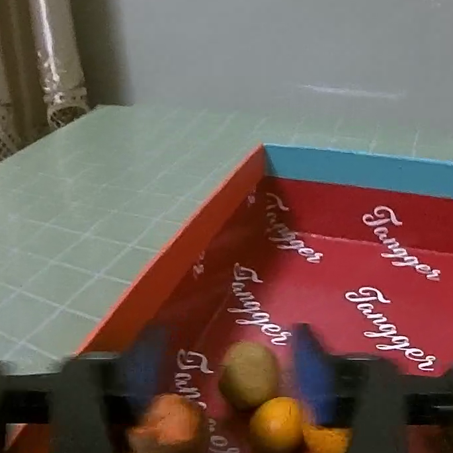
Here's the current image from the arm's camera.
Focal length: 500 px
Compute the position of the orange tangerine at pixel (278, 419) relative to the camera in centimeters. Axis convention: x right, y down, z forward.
(1.7, 6.9, 15.6)

